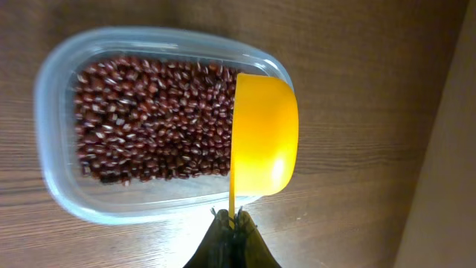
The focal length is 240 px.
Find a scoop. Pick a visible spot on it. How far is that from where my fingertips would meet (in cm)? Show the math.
Where the fingertips would meet: pixel (235, 222), depth ~ 9.5 cm
Scoop: pixel (265, 132), depth ~ 10.1 cm
Ahead = object depth - fingertip depth = 10.1 - 9.5 = 0.6 cm
Right of the fingertips ~ 1.2 cm
Down from the fingertips ~ -3.5 cm
Straight-line distance = sqrt(ahead**2 + right**2 + down**2) = sqrt(0.6**2 + 1.2**2 + (-3.5)**2) = 3.7 cm
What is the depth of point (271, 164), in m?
0.10
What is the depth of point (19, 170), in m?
0.18
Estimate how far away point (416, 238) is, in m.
0.45
